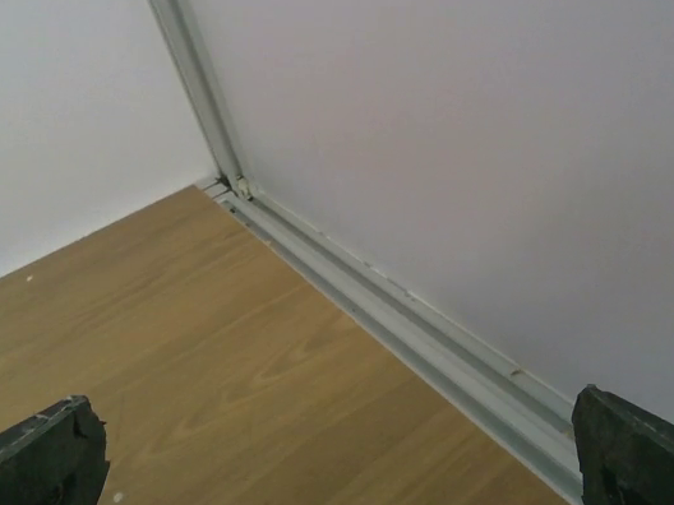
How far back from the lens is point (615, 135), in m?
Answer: 0.172 m
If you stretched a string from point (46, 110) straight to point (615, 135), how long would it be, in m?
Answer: 0.475 m
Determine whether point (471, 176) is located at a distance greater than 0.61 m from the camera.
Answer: no
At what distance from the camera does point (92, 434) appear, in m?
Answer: 0.091 m
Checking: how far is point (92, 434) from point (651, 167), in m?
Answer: 0.181 m
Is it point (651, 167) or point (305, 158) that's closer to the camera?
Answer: point (651, 167)
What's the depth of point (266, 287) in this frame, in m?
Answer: 0.361 m
